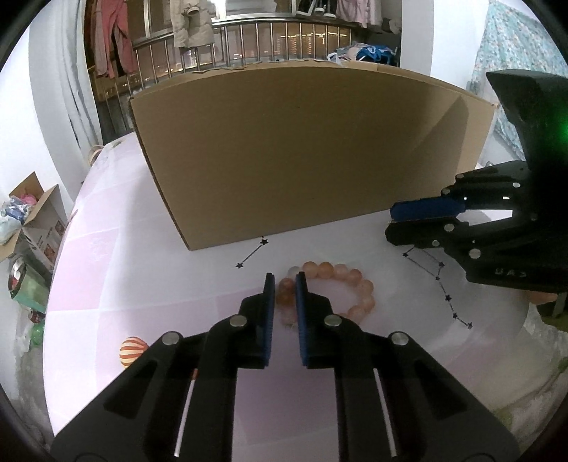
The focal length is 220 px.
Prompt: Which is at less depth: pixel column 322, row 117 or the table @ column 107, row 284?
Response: pixel column 322, row 117

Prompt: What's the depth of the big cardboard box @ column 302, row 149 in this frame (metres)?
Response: 0.118

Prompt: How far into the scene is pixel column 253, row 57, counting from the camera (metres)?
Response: 1.679

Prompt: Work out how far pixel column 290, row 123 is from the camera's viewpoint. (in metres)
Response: 0.104

